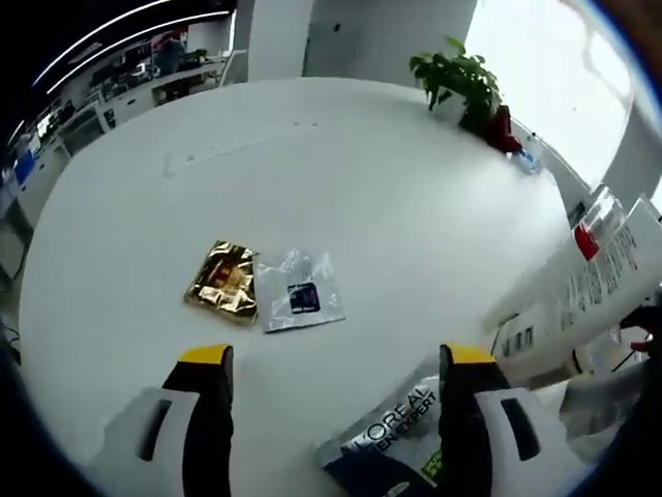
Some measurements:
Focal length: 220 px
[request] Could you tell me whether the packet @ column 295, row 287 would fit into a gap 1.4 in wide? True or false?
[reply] false
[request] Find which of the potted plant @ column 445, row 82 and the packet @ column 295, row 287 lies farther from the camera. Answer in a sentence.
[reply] When the potted plant @ column 445, row 82 and the packet @ column 295, row 287 are compared by camera distance, the farther is the potted plant.
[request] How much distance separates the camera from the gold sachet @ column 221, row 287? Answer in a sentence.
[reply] Looking through the camera, the gold sachet @ column 221, row 287 is about 15.3 cm away.
